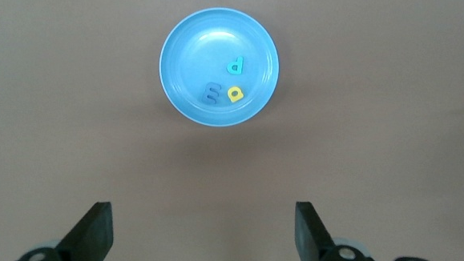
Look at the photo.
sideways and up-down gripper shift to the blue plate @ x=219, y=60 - right by 0 cm / up by 8 cm
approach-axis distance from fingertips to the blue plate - 38 cm
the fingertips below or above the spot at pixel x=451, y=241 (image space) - above
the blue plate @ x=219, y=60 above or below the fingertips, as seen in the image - above
